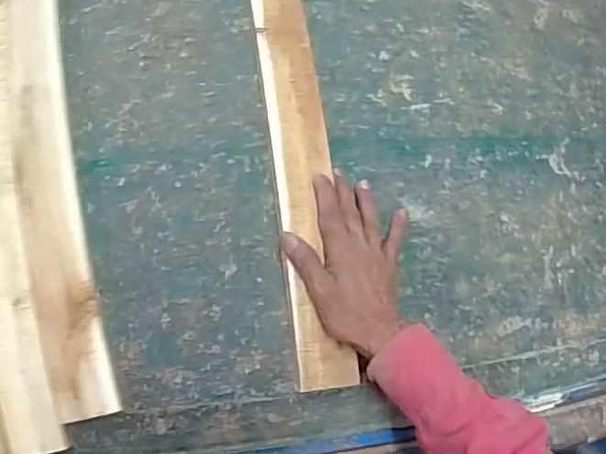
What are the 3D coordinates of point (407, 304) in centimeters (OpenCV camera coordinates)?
(10.6, 7.8, 56.1)

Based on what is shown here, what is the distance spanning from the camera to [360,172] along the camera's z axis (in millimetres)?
585

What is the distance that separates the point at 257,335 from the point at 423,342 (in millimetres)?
158

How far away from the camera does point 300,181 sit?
54.5 cm

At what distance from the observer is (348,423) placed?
516 mm

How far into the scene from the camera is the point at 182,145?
0.562 meters

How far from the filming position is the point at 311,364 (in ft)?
1.646

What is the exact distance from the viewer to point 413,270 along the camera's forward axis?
0.570m

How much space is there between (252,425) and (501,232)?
336mm

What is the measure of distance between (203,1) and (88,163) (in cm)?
23.2

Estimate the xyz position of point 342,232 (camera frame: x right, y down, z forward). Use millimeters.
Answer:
(37, 5, 526)

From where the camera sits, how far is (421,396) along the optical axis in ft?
1.438

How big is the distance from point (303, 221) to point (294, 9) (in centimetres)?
24.9

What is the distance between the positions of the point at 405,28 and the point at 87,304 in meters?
0.473

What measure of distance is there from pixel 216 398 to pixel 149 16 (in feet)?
1.383

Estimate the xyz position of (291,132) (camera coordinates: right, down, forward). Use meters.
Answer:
(-0.011, -0.094, 0.558)

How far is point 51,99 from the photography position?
1.705ft

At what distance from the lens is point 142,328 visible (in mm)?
508
